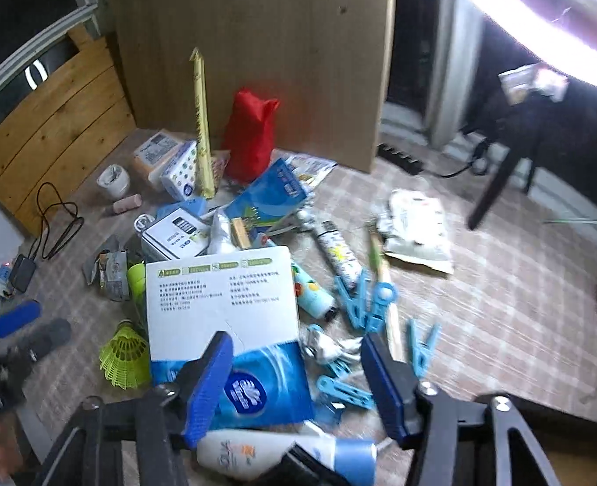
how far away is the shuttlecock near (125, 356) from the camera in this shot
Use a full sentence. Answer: From the viewpoint of this photo, the shuttlecock near (125, 356) is 20.5cm away.
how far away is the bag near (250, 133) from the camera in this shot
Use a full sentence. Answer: From the viewpoint of this photo, the bag near (250, 133) is 30.1cm away.
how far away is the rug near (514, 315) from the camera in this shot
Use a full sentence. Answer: From the viewpoint of this photo, the rug near (514, 315) is 21.2cm away.
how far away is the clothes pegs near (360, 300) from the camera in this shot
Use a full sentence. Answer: From the viewpoint of this photo, the clothes pegs near (360, 300) is 23.3cm away.
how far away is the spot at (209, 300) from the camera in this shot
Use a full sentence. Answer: From the viewpoint of this photo, the spot at (209, 300) is 18.8cm away.
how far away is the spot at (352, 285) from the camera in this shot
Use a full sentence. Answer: From the viewpoint of this photo, the spot at (352, 285) is 24.7cm away.
